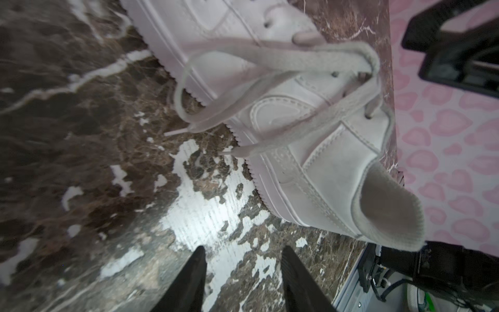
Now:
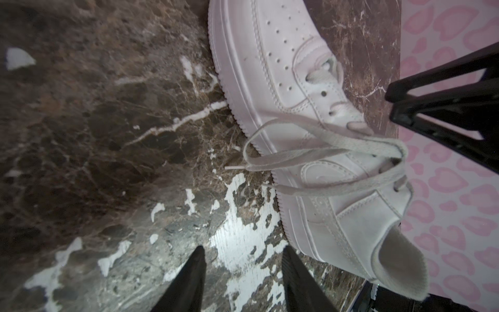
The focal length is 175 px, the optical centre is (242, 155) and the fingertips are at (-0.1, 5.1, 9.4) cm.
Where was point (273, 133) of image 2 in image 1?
[207, 73]
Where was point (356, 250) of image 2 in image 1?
[333, 205]
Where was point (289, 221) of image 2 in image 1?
[263, 188]
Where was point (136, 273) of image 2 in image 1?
[55, 274]
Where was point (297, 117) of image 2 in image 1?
[224, 41]
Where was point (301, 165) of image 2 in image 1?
[248, 109]
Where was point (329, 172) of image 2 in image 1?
[282, 110]
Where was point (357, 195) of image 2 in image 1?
[319, 134]
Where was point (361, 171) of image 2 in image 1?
[320, 100]
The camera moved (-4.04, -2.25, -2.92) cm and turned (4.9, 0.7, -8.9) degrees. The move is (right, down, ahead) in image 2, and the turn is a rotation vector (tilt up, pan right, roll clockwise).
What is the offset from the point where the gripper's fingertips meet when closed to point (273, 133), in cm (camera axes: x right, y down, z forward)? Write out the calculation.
Same point in image 1: (207, 73)
Lens distortion: small
Corrected for the turn = (207, 73) rotated by (-4.9, -0.7, 8.9) degrees = (218, 86)
Parallax in x = 218 − 273 = -55 px
Pixels from centre = 218 − 242 = -24 px
Depth = (focal length × move right − pixels from centre × move ahead) / parallax = (175 × (-4.04) − (-24) × (-2.92)) / (-55) = (-707 − 70.08) / (-55) = -777.08 / (-55) = 14.1 cm
Right of the camera = (x − centre x) × depth / focal length = (273 − 242) × 14.1 / 175 = 2.5 cm
Down from the camera = (y − centre y) × depth / focal length = (133 − 155) × 14.1 / 175 = -1.8 cm
From the fingertips = (right, down, depth) − fingertips = (2.5, -1.8, 14.1) − (-0.1, 5.1, 9.4) = (2.6, -6.9, 4.7) cm
Between the fingers? no
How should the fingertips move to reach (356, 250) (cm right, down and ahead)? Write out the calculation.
Same point in image 1: (333, 205)
Lens distortion: small
Corrected for the turn = (333, 205) rotated by (-4.9, -0.7, 8.9) degrees = (323, 235)
Parallax in x = 323 − 356 = -33 px
Pixels from centre = 323 − 242 = 81 px
Depth = (focal length × move right − pixels from centre × move ahead) / parallax = (175 × (-4.04) − 81 × (-2.92)) / (-33) = (-707 − (-236.52)) / (-33) = -470.48 / (-33) = 14.3 cm
Right of the camera ≈ 9.5 cm
Down from the camera ≈ 7.3 cm
From the fingertips = (right, down, depth) − fingertips = (9.5, 7.3, 14.3) − (-0.1, 5.1, 9.4) = (9.6, 2.2, 4.9) cm
Between the fingers? no
